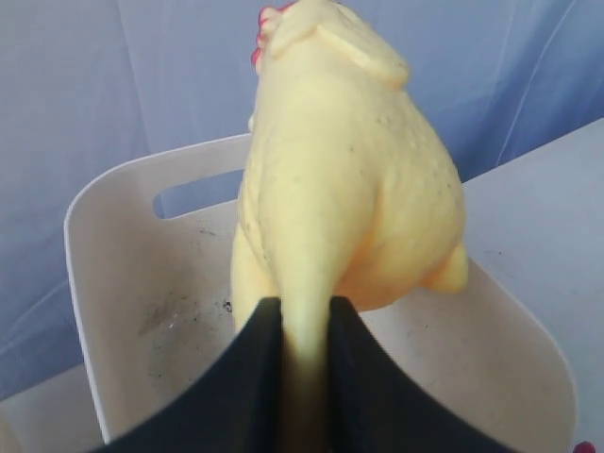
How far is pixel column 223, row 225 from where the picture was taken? approx. 35.0 centimetres
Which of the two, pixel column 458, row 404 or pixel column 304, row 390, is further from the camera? pixel column 458, row 404
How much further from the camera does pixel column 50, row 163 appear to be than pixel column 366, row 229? approx. 24.1 centimetres
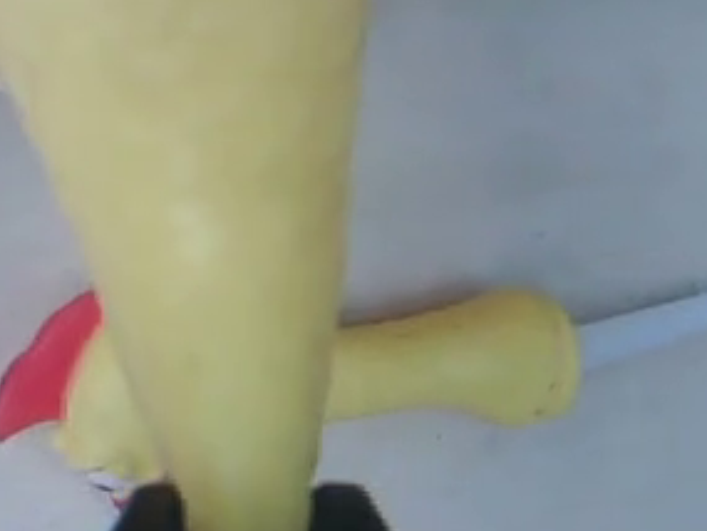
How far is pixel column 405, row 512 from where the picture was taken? approx. 36.9 centimetres
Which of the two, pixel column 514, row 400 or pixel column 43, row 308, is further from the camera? pixel column 514, row 400
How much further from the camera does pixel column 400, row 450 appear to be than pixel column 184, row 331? approx. 26.3 centimetres
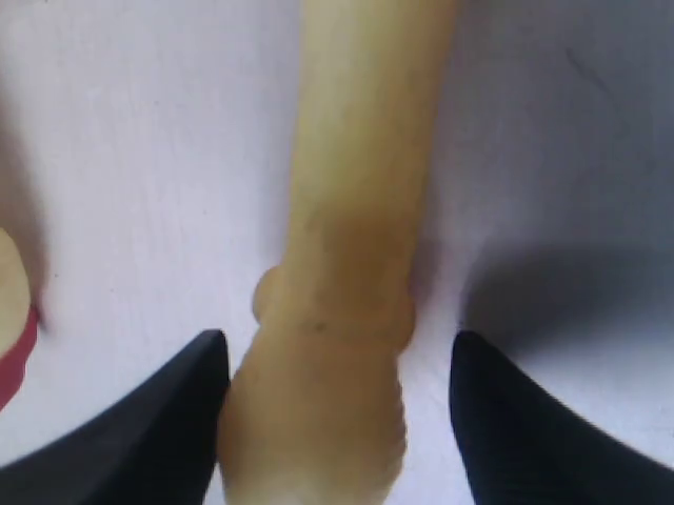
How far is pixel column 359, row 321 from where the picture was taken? approx. 9.5 centimetres
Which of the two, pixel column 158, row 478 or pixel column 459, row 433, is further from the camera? pixel column 459, row 433
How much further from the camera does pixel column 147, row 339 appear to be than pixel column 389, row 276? approx. 7.7 centimetres
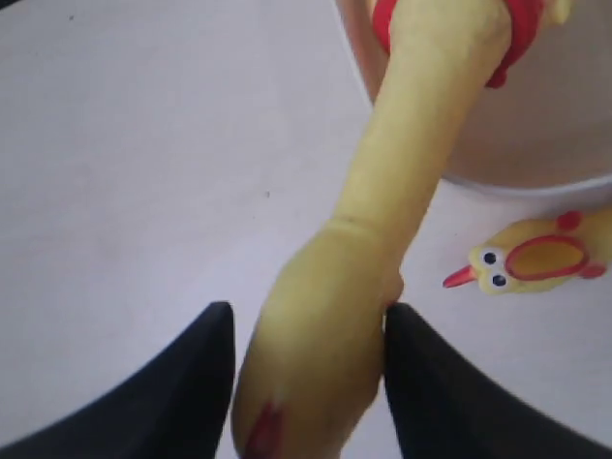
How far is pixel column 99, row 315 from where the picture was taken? approx. 36.0 centimetres
